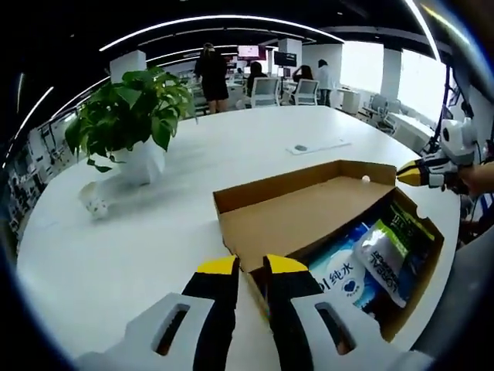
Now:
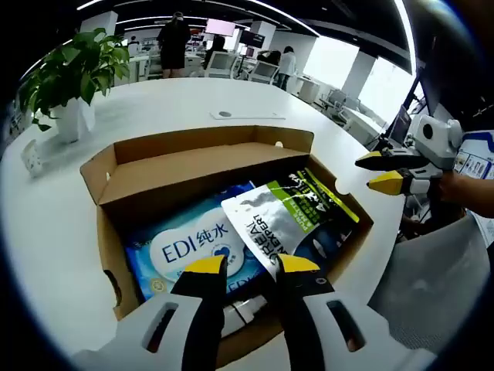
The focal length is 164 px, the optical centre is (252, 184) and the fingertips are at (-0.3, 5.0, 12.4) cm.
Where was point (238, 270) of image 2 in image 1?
[360, 297]
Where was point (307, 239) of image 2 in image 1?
[405, 263]
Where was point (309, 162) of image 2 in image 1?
[395, 194]
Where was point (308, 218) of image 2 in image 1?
[404, 245]
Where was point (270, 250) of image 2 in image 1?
[386, 276]
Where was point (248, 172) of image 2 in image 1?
[361, 216]
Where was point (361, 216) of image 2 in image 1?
[435, 235]
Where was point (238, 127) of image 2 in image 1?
[325, 164]
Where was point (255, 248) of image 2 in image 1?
[379, 277]
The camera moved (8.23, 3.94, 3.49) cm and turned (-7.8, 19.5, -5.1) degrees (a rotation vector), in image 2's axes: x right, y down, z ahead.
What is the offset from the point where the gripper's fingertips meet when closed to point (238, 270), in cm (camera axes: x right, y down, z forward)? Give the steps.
Match in image 1: (360, 297)
Lens distortion: too large to triangulate
Estimated depth ≈ 14.9 cm
Right of the camera ≈ -1.4 cm
Down from the camera ≈ 8.7 cm
From the fingertips = (right, down, depth) - fingertips = (-1.4, 8.7, 14.9) - (-0.3, 5.0, 12.4) = (-1.1, 3.7, 2.5) cm
If I closed now, would that point be between the fingertips? no
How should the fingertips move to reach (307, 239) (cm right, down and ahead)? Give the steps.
Match in image 1: (405, 263)
Lens distortion: too large to triangulate
Estimated depth ≈ 16.4 cm
Right of the camera ≈ 6.0 cm
Down from the camera ≈ 6.0 cm
From the fingertips = (right, down, depth) - fingertips = (6.0, 6.0, 16.4) - (-0.3, 5.0, 12.4) = (6.3, 1.0, 4.0) cm
If I closed now, would that point be between the fingertips? no
